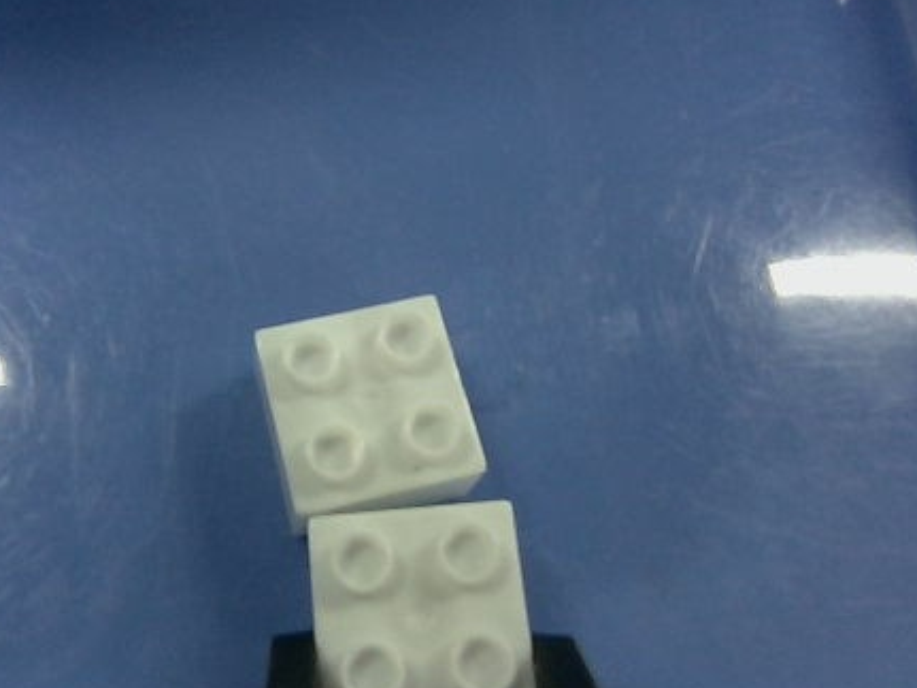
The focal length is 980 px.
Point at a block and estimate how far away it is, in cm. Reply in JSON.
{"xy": [420, 605], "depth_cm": 14.5}
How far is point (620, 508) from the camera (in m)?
0.176
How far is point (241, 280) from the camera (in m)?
0.187
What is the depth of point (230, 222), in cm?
19.1
